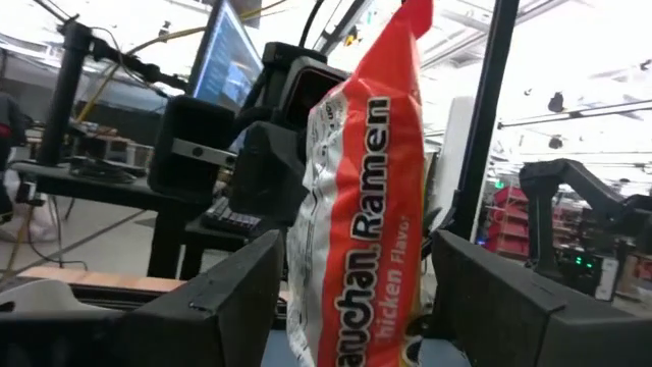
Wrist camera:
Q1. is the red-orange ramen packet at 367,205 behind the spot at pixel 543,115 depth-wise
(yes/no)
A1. no

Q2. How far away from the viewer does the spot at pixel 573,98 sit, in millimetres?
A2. around 3847 mm

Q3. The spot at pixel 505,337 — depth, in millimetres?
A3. around 69 mm

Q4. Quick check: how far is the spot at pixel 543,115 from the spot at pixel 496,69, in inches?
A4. around 169.3 in

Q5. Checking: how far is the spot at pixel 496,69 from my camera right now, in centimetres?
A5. around 61.4 cm

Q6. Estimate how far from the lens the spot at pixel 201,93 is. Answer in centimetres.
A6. around 81.2 cm

